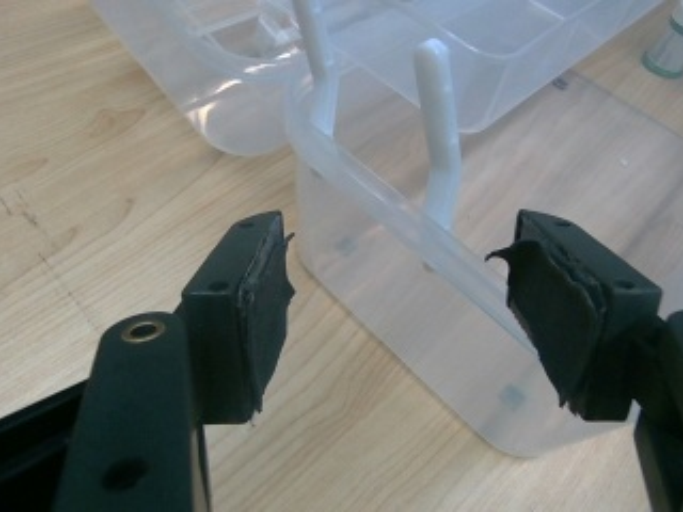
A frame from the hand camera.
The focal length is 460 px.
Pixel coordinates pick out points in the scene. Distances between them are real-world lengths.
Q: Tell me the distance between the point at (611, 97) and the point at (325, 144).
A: 323 millimetres
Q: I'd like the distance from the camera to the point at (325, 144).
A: 169 millimetres
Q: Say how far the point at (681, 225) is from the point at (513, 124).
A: 135 millimetres
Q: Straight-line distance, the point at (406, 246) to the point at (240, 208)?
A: 146 millimetres
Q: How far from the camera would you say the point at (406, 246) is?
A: 159 millimetres
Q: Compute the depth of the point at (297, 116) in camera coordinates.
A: 176 millimetres
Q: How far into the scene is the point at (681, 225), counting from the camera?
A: 301 millimetres
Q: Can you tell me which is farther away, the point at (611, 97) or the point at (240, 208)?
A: The point at (611, 97)
